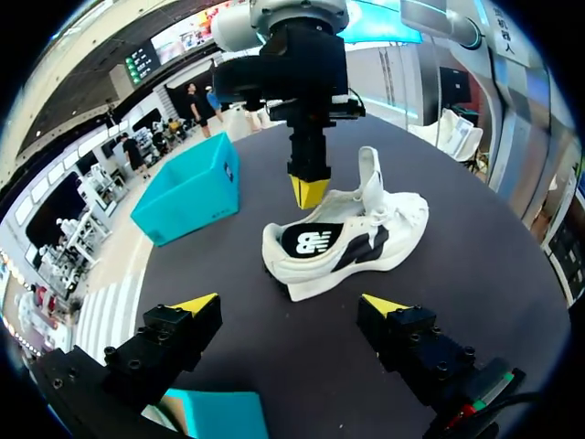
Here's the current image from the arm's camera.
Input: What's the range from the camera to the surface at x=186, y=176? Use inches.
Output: 28.9 inches
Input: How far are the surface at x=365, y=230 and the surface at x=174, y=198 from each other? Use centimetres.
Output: 42.5 centimetres
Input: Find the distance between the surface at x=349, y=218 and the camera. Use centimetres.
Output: 22.1 centimetres
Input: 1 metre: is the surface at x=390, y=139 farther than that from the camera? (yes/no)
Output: no
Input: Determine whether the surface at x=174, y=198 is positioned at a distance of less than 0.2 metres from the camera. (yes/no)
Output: no
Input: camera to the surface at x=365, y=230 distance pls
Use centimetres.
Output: 23.3 centimetres
